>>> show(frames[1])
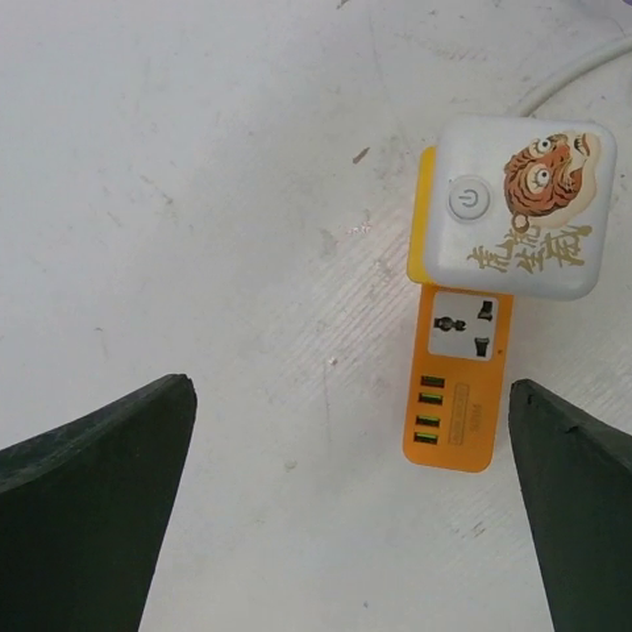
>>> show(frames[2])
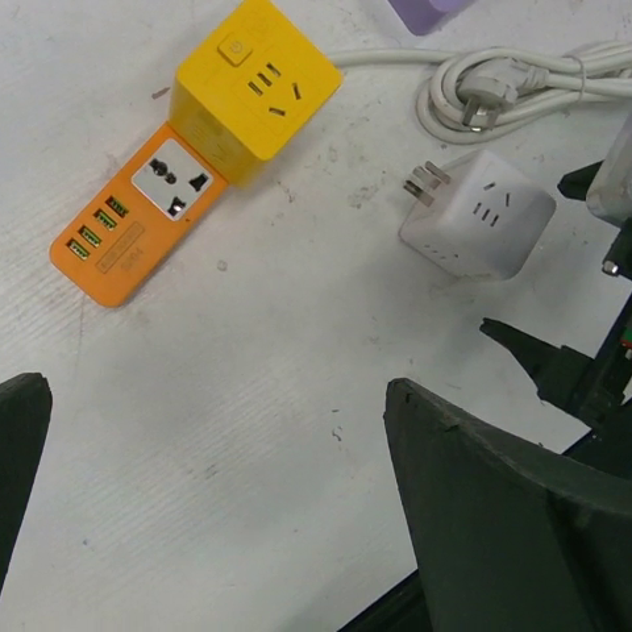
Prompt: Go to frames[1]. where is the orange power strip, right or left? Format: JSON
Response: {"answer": "right"}

